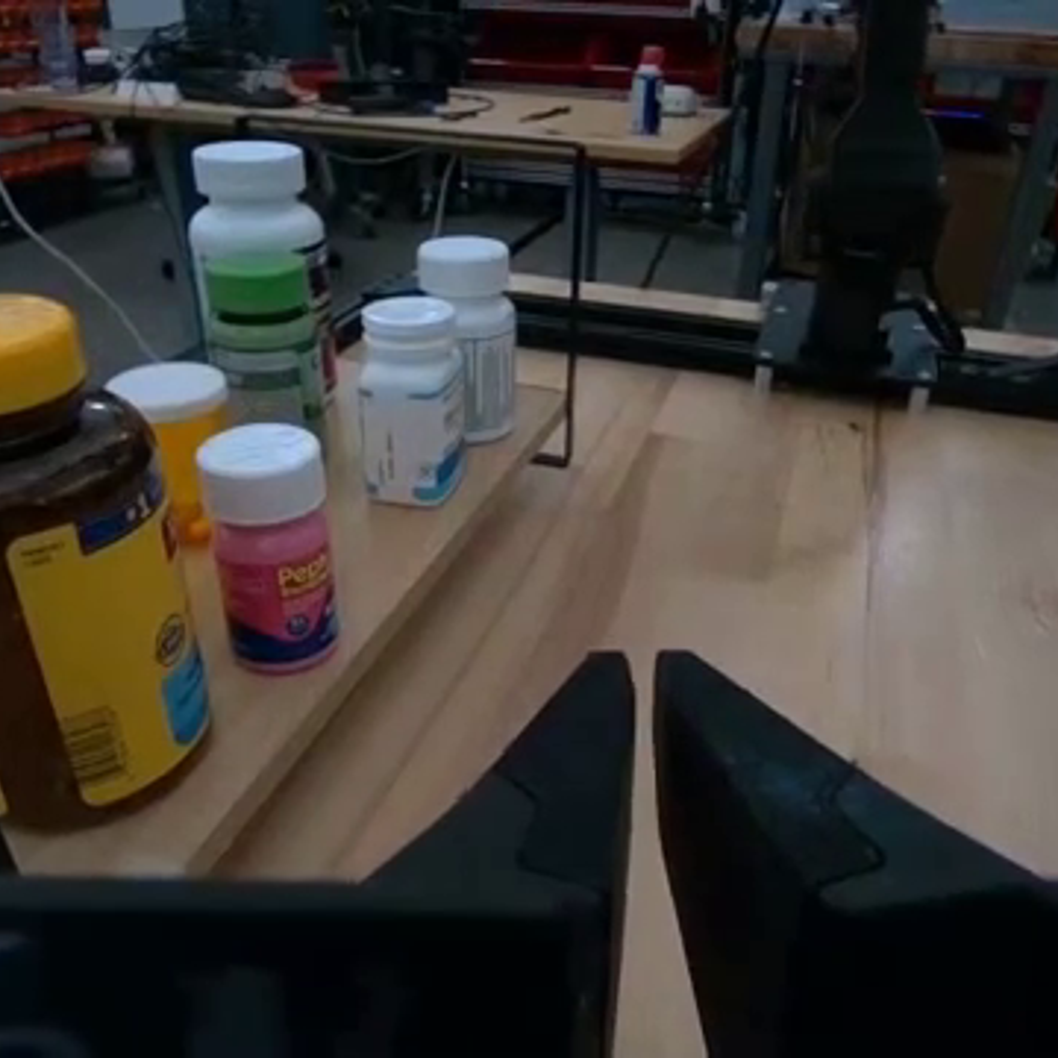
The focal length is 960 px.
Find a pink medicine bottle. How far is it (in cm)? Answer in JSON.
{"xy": [257, 459], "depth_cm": 29.3}
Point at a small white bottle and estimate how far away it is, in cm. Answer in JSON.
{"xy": [415, 365], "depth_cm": 39.8}
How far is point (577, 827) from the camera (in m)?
0.065
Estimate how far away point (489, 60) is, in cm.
298.1
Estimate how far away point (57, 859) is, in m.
0.257
